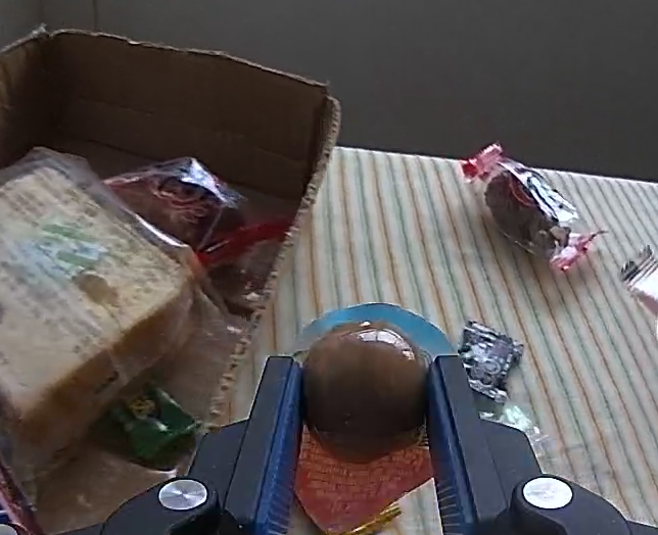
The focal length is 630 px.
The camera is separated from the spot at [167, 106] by 12.0 in.
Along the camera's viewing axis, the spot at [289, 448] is 4.0 in out.
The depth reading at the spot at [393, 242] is 12.2 in.
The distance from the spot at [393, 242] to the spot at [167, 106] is 5.3 in.
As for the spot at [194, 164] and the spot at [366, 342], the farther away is the spot at [194, 164].
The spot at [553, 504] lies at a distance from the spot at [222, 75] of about 10.2 in.
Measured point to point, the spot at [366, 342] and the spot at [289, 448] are 1.0 in apart.
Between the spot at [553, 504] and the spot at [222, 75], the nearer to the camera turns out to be the spot at [553, 504].
